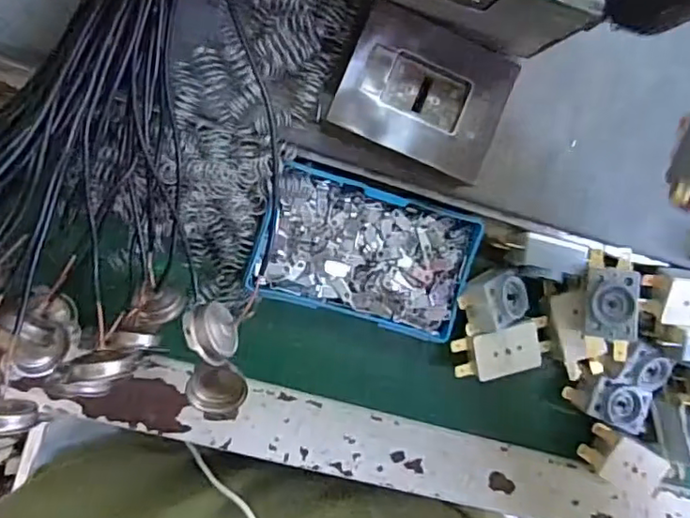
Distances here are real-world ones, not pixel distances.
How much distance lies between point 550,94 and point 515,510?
0.244 meters

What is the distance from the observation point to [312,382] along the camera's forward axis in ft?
1.124

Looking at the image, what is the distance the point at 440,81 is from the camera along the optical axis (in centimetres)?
28.6

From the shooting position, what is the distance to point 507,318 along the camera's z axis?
325 millimetres

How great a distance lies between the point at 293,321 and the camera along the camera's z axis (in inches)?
13.22

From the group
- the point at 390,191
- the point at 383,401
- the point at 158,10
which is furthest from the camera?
the point at 383,401

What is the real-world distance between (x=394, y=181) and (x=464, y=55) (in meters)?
0.075

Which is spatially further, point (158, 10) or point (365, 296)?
point (365, 296)

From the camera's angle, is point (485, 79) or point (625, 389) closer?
point (485, 79)

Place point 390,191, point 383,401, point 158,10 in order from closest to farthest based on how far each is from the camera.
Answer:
point 158,10 → point 390,191 → point 383,401

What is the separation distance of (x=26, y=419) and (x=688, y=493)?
1.226ft

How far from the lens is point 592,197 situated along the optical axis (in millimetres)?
324

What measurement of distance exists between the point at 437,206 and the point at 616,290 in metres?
0.105

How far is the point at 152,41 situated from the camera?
0.271 metres

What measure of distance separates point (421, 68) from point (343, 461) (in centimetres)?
22.1

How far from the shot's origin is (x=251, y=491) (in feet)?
1.175

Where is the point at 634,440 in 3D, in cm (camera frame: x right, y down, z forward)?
(16.7, 10.3, 35.0)

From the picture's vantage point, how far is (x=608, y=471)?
1.157 ft

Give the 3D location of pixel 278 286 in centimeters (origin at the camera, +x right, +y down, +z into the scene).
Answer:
(-3.5, 1.4, 31.6)

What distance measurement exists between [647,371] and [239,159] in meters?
0.259

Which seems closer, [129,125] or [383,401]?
[129,125]

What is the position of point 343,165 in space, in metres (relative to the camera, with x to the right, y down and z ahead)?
(-0.001, -0.050, 0.307)

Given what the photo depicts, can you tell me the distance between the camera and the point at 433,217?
0.322m
